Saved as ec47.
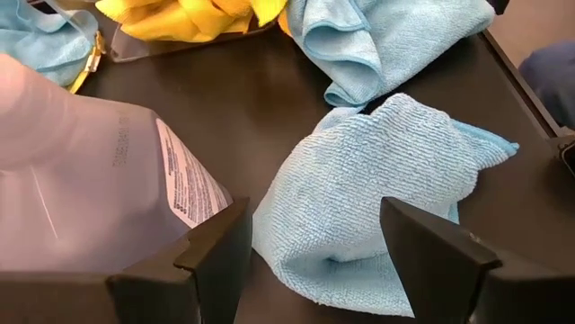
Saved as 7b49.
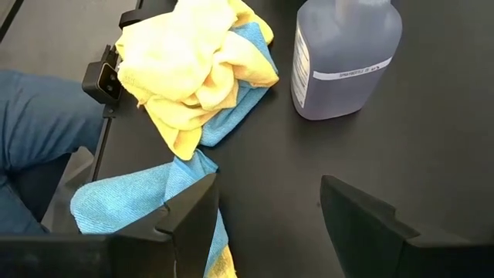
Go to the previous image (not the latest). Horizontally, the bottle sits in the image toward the left.
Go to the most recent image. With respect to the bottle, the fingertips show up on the left side of the frame.
